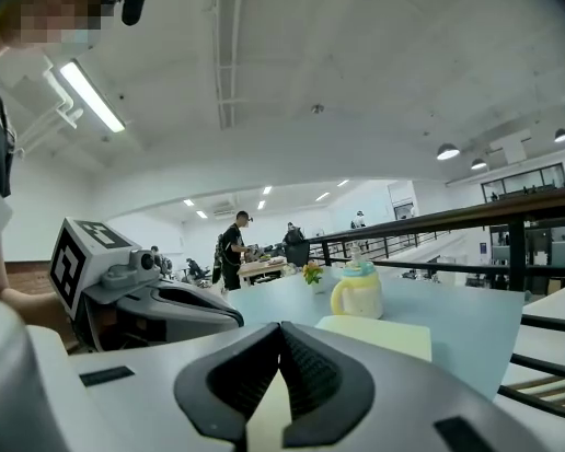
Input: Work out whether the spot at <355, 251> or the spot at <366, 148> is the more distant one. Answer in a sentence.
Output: Of the spot at <355, 251> and the spot at <366, 148>, the one sitting further away is the spot at <366, 148>.
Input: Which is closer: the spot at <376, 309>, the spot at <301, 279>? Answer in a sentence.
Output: The spot at <376, 309> and the spot at <301, 279> differ in depth, and the closer of them is the spot at <376, 309>.
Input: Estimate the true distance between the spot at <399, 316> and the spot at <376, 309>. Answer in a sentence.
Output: Between the spot at <399, 316> and the spot at <376, 309>, the distance is 7.5 cm.
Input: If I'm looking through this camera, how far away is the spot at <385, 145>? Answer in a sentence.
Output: Looking through the camera, the spot at <385, 145> is about 342.8 cm away.
